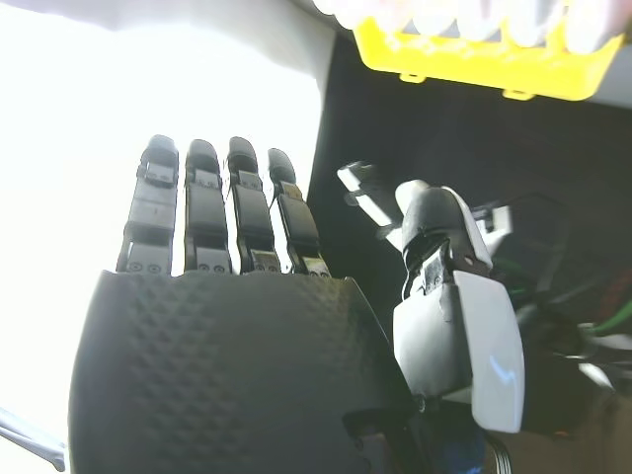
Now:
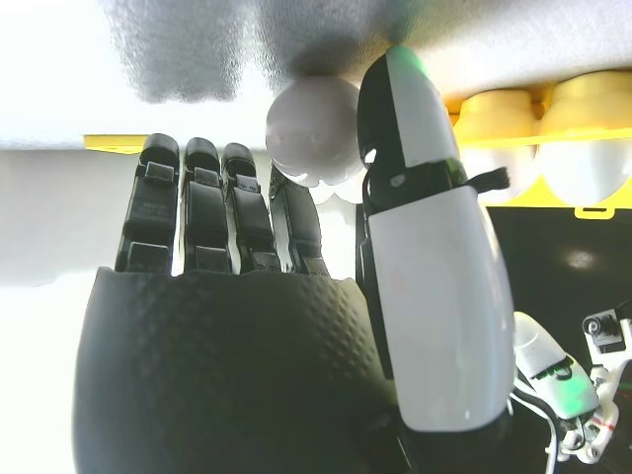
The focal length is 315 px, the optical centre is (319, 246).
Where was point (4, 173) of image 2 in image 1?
out of view
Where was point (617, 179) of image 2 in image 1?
[547, 14]
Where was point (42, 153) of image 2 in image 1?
out of view
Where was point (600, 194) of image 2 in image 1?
[536, 23]
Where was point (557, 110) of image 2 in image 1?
out of view
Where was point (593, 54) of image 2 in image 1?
out of view
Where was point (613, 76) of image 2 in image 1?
out of view
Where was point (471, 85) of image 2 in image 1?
out of view
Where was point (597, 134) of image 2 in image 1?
out of view
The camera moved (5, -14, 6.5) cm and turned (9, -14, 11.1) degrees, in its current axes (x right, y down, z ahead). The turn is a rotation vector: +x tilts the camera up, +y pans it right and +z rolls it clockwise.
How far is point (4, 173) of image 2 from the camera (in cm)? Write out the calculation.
Same point in image 1: out of view, so can't triangulate
Depth by eye ≈ 25.3 cm
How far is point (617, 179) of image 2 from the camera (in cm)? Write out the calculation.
Same point in image 1: (547, 14)
Lens distortion: too large to triangulate
Depth by eye ≈ 13.4 cm
